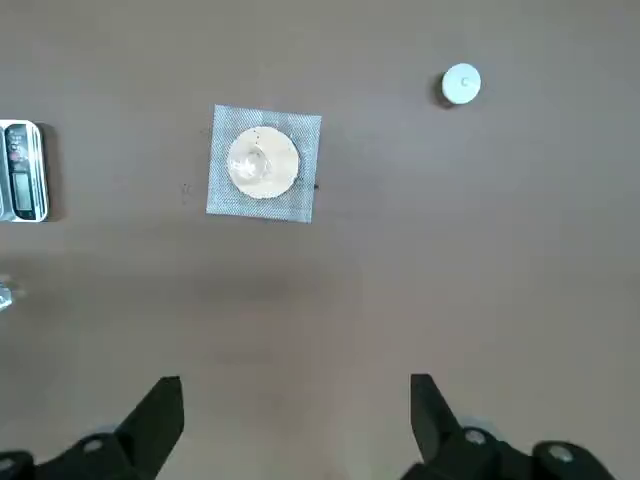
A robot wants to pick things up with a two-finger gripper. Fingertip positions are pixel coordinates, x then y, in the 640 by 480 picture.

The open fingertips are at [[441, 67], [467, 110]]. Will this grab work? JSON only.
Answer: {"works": true}

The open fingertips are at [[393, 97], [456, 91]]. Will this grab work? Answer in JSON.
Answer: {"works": false, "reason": "finger_hits_object"}

